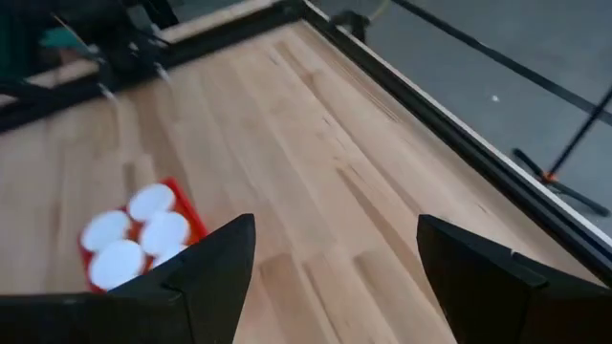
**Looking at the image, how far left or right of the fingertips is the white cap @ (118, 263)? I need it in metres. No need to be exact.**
left 0.19 m

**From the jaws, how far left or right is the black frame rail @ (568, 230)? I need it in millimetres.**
right 234 mm

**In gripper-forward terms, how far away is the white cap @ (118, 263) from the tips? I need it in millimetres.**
roughly 135 mm

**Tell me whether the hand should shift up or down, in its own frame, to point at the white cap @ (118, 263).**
down

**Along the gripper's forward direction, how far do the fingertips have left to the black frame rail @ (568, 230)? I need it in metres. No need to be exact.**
roughly 0.16 m

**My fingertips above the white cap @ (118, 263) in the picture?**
yes

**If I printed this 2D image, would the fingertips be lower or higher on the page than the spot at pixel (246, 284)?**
higher

